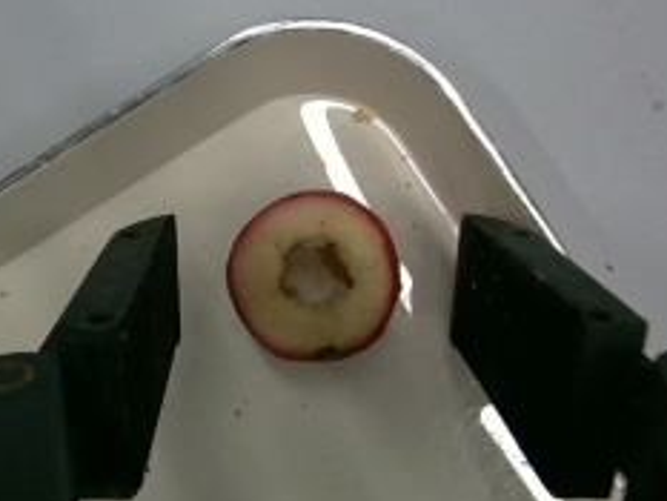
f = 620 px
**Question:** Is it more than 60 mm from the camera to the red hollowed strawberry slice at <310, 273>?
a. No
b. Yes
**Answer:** b.

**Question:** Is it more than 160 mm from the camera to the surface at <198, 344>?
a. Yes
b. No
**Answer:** b.

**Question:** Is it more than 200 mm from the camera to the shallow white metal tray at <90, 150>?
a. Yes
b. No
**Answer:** b.

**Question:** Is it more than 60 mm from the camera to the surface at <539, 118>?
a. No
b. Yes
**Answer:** b.

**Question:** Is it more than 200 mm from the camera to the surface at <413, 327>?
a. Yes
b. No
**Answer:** b.

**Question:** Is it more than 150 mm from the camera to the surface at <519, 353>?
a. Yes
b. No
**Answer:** b.

